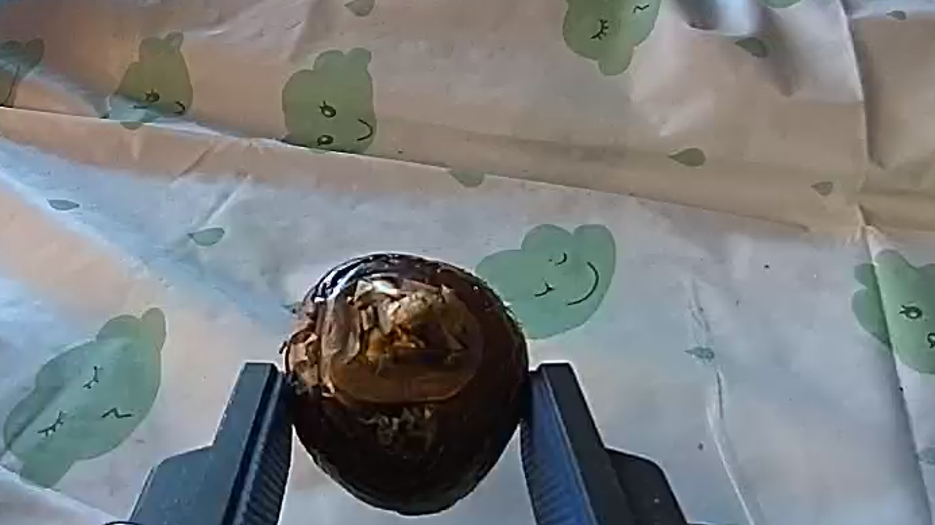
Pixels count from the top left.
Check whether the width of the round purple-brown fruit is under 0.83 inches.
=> no
